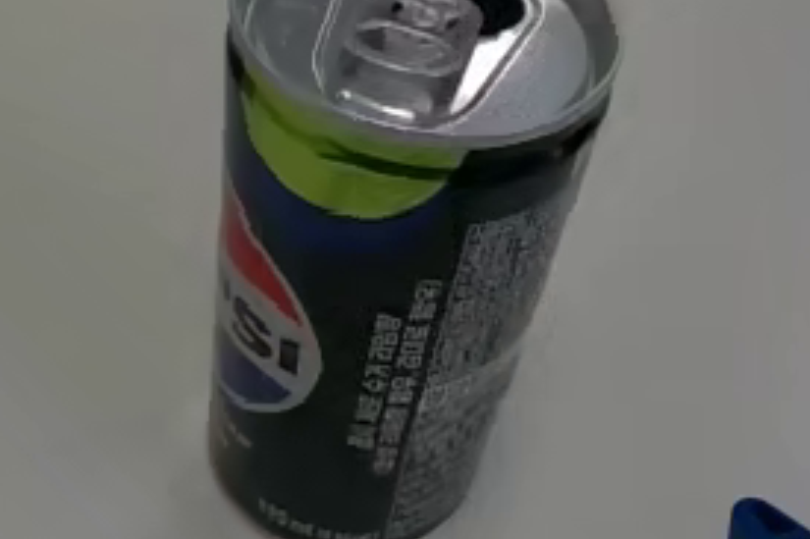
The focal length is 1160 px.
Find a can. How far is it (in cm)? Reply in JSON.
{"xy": [405, 142], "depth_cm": 13.7}
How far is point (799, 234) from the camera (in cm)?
28.3
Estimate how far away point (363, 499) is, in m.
0.193
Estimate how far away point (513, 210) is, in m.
0.148
